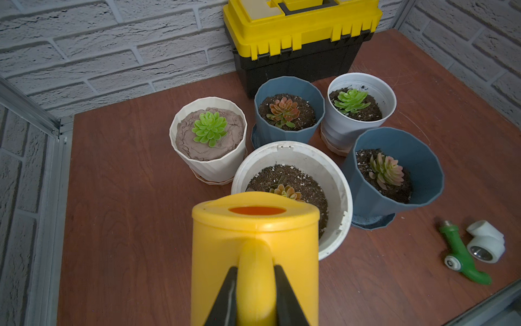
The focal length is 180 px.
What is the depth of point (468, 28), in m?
0.556
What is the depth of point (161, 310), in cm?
31.9
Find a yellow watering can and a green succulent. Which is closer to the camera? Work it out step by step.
Yellow watering can: at (256, 246), depth ≈ 7.4 cm
Green succulent: at (209, 127), depth ≈ 32.7 cm
Comparison: 7.4 < 32.7
Closer to the camera: yellow watering can
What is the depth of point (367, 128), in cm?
35.5
